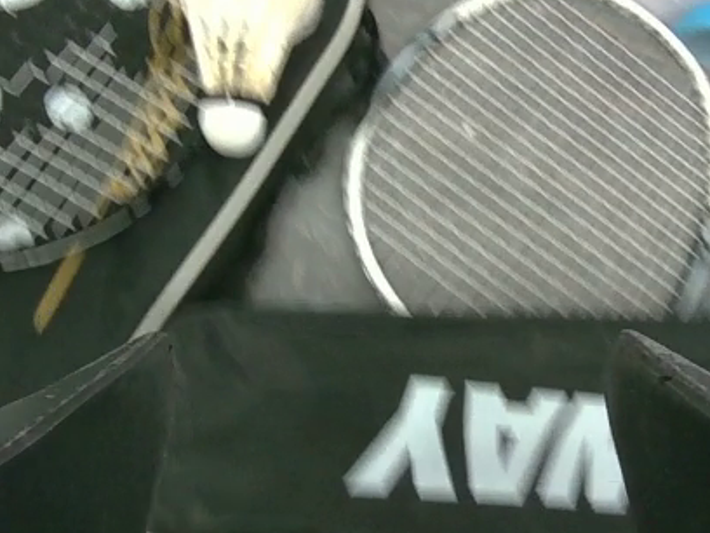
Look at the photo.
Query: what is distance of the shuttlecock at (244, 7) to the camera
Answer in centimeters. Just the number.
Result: 30.9
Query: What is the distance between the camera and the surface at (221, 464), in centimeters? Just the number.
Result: 29.2
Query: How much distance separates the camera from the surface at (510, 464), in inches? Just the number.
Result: 12.8
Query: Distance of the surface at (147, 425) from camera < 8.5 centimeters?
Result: no
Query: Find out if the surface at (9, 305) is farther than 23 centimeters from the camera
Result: yes
